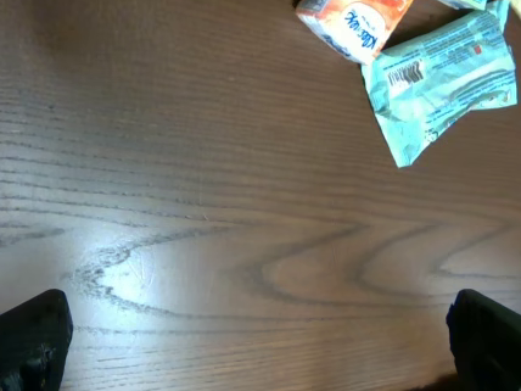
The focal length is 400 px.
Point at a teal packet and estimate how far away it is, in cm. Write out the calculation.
Position in the image: (441, 76)
Opposite edges: (376, 116), (512, 56)
Apparent size = sqrt((512 - 376)^2 + (116 - 56)^2) = 149 px
Physical size: about 10.3 cm
Depth = focal length * physical size / apparent size = 400 * 10.3 / 149 = 27.7 cm
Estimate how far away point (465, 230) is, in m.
0.375
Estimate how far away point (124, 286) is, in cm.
25.5
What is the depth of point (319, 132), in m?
0.274
